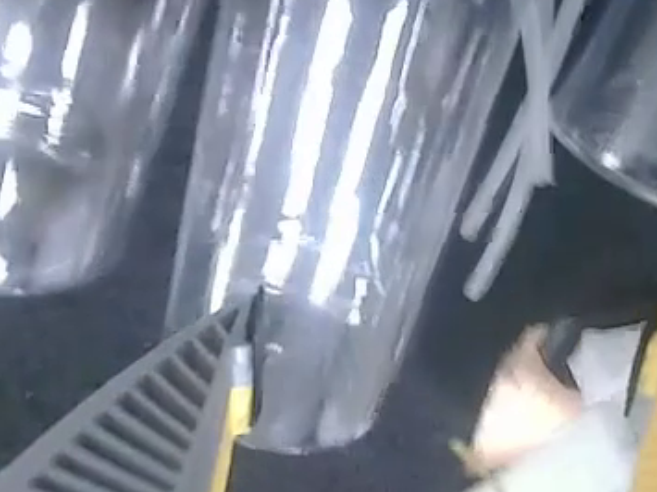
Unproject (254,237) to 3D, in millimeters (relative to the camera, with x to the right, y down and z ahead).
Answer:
(-14, -2, 158)

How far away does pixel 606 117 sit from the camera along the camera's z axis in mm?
157

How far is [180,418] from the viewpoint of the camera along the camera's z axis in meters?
0.105

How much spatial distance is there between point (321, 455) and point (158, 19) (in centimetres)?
10.6

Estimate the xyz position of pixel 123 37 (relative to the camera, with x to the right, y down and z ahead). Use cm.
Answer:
(-3.6, -3.6, 14.6)

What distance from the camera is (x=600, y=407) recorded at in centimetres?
18.2

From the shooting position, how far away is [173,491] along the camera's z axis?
0.097 m

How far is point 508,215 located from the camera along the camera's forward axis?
0.167 metres

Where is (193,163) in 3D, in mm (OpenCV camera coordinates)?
(-26, -16, 161)

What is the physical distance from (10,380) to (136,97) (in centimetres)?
7.2

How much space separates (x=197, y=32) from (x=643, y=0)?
0.260 feet

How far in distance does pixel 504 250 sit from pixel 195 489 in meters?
0.093

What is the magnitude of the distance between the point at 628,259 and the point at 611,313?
1.3 cm

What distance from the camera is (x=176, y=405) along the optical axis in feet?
0.350

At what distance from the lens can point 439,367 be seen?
0.610ft

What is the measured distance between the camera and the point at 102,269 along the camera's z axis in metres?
0.170

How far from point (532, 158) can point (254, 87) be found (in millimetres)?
55

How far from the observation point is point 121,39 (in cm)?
14.6
